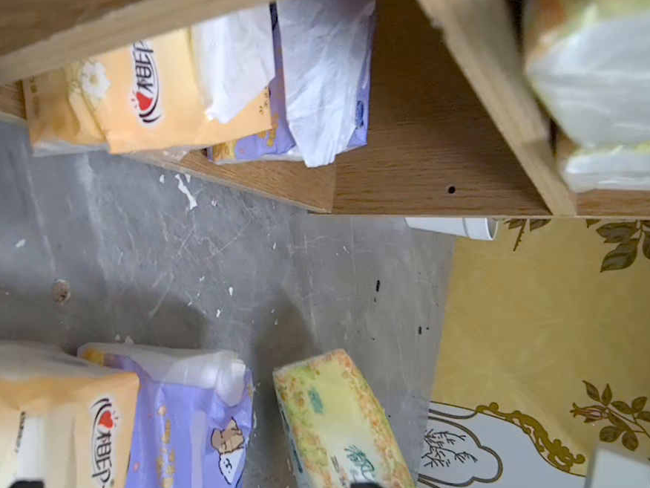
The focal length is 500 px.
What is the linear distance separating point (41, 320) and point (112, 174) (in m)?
0.073

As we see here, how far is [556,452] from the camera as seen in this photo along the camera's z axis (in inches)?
30.50

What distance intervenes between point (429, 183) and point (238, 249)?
5.59 inches

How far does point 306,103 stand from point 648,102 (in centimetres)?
12.9

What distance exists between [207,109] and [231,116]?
0.034ft

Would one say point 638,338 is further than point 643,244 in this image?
No

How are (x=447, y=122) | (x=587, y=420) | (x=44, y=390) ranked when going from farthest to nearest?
1. (x=587, y=420)
2. (x=447, y=122)
3. (x=44, y=390)

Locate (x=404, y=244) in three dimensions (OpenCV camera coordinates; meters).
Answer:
(0.085, -0.001, 0.649)

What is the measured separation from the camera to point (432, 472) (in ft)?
2.620

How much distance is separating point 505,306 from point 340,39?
0.738 meters

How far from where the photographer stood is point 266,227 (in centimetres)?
35.7

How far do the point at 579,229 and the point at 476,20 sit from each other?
35.35 inches

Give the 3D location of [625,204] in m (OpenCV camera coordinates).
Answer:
(0.157, -0.021, 0.332)

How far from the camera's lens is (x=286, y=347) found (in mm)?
388

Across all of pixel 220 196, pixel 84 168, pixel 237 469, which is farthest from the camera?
pixel 220 196

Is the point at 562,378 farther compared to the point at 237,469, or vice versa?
the point at 562,378

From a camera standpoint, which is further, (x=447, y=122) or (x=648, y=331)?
(x=648, y=331)

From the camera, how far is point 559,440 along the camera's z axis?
0.781 metres

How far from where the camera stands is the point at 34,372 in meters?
0.144

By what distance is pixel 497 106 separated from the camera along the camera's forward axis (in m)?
0.141

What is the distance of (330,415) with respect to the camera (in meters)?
0.316

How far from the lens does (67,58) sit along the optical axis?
0.101m

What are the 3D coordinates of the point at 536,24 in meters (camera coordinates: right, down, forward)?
(0.029, -0.031, 0.084)
